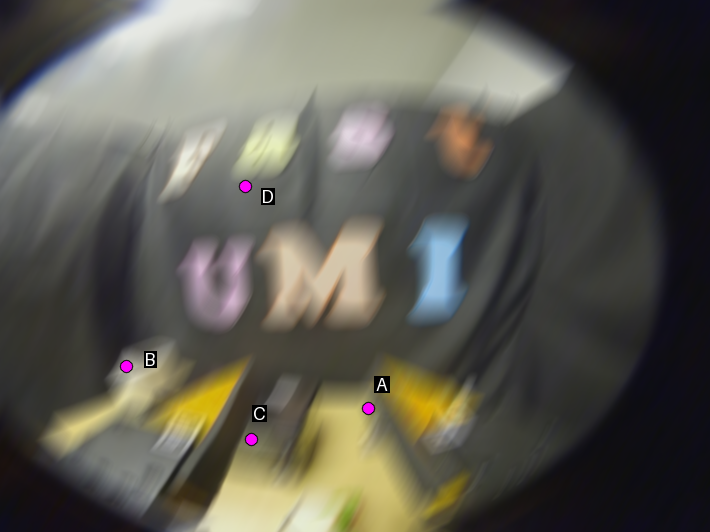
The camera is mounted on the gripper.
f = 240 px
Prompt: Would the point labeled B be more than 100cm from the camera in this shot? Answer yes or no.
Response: no

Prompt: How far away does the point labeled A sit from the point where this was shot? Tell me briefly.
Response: 69cm, roughly.

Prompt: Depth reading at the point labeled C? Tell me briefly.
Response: Looks like 29cm.

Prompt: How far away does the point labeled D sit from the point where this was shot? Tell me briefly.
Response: 78cm or so.

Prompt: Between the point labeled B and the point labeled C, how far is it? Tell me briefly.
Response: Looks like 61cm.

